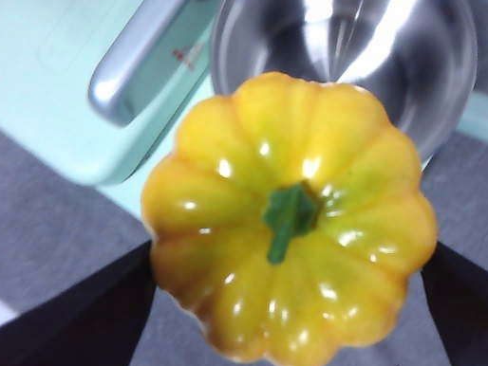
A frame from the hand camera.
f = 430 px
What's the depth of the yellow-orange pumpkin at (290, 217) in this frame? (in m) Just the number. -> 0.095
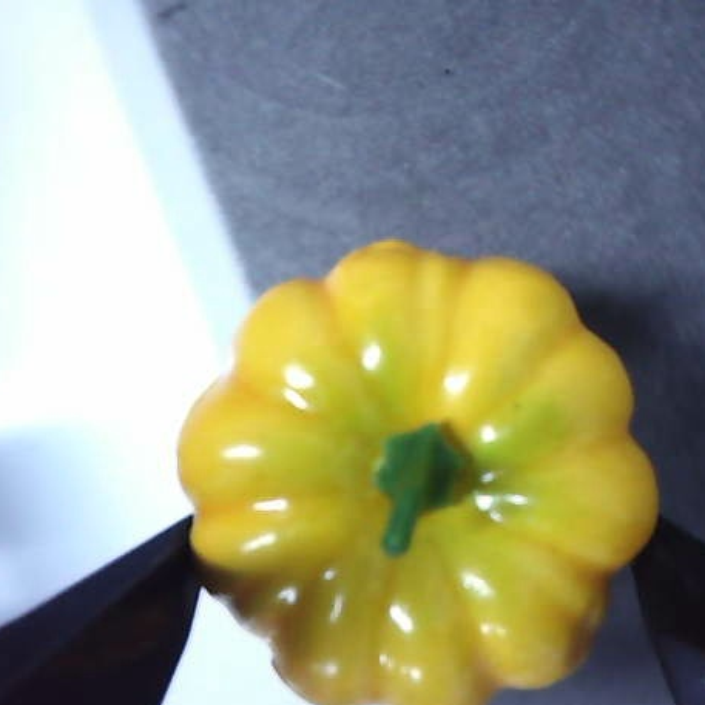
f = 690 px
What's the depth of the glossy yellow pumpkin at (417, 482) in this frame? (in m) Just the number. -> 0.089
